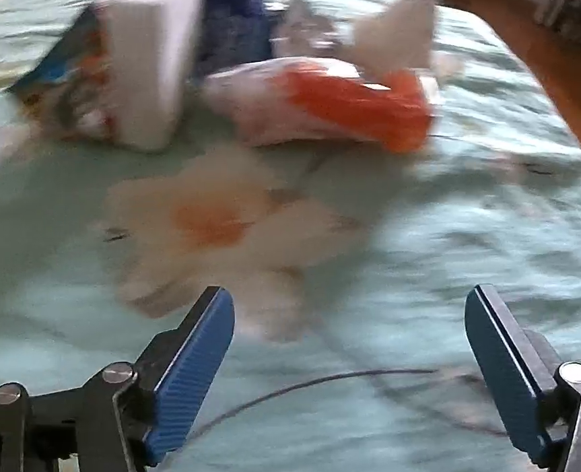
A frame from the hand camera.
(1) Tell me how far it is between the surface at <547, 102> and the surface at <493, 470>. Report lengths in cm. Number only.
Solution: 29.7
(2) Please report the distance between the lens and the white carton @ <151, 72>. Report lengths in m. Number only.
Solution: 0.166
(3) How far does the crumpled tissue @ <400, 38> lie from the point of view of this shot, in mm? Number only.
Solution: 225
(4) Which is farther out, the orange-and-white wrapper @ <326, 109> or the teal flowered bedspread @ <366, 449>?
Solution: orange-and-white wrapper
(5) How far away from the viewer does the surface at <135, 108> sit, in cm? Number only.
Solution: 18.1
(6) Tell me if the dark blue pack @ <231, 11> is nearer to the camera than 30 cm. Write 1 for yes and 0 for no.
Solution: 1
